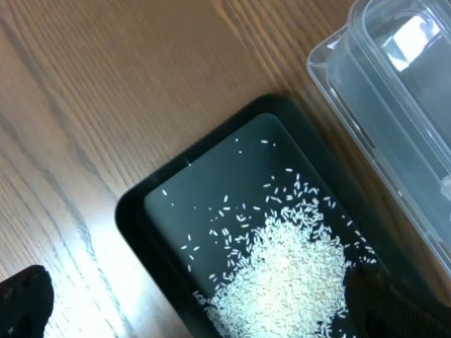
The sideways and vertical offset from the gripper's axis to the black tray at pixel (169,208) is 0.025 metres to the left and 0.109 metres down.
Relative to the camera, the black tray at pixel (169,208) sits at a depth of 0.325 metres.
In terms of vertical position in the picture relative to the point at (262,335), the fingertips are further up.
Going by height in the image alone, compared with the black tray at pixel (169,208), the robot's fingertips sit lower.
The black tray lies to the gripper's left.
